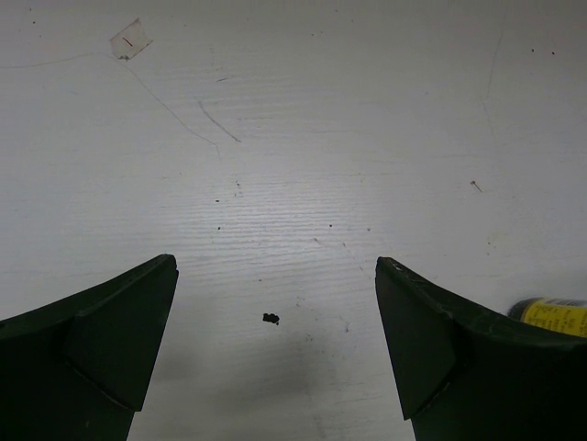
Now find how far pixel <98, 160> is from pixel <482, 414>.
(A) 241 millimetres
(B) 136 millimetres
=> A
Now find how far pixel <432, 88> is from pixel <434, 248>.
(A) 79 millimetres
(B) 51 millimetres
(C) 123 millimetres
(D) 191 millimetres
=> C
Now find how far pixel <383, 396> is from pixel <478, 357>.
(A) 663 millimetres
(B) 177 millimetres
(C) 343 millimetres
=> B
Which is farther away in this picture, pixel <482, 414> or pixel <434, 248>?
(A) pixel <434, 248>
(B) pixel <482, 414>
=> A
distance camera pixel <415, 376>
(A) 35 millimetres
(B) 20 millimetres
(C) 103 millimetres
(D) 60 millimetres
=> C
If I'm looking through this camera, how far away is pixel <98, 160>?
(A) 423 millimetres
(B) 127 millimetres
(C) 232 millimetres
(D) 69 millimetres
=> C
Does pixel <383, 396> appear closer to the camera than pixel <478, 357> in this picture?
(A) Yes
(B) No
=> B
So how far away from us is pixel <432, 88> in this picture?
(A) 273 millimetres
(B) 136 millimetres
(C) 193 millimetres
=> A
